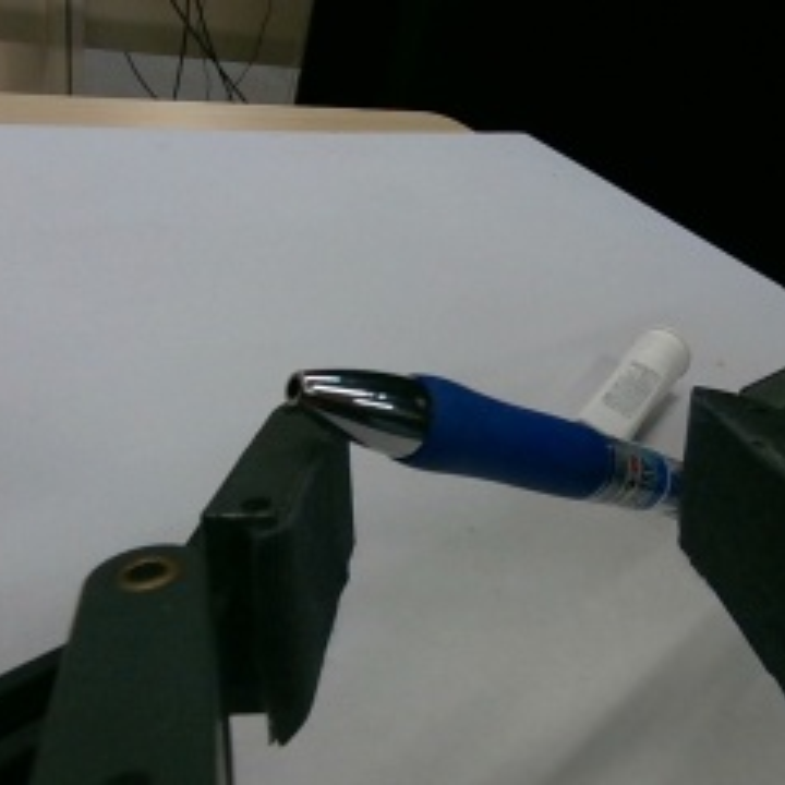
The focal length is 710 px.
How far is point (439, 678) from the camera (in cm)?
17.3
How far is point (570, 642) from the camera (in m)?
0.194
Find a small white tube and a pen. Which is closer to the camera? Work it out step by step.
Small white tube: at (636, 381), depth ≈ 27.3 cm
Pen: at (511, 446), depth ≈ 10.2 cm
Comparison: 10.2 < 27.3
Closer: pen
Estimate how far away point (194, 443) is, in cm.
20.9
